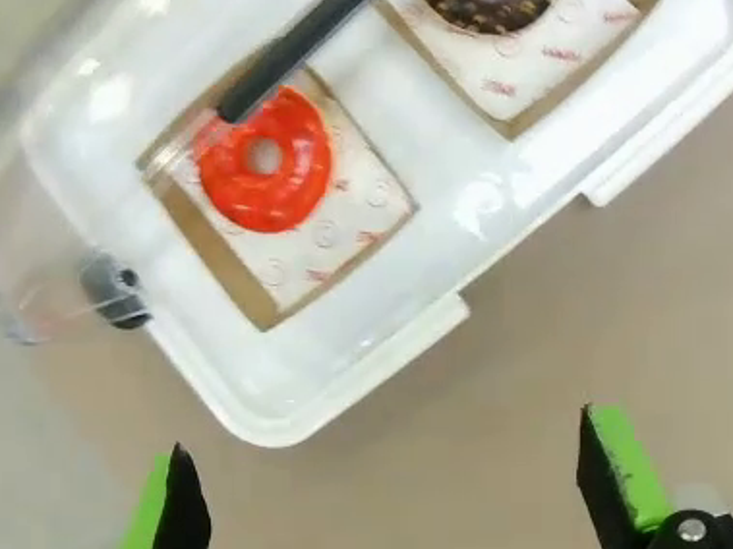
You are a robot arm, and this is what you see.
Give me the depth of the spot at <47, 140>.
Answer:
44.2 centimeters.
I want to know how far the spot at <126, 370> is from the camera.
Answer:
45.4 centimeters.
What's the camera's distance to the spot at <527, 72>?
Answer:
42.2 centimeters.
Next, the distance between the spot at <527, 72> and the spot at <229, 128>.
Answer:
18.9 centimeters.
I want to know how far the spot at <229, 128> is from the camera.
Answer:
41.6 centimeters.
